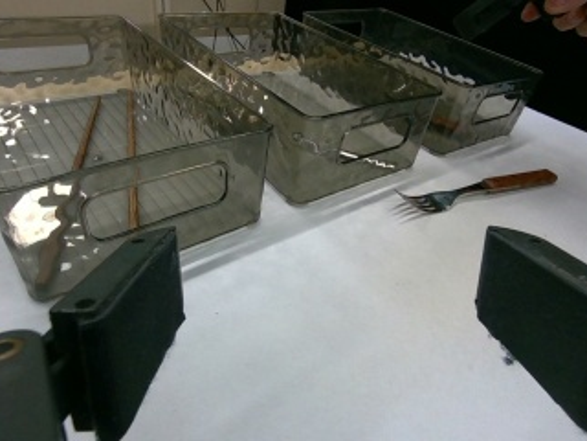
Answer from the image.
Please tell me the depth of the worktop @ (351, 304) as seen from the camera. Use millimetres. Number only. 244
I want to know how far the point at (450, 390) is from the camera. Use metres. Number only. 0.206
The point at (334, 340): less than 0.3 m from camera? yes
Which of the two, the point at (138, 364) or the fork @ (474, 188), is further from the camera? fork @ (474, 188)
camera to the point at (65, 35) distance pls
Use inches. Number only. 14.7
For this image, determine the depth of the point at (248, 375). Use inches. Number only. 7.8
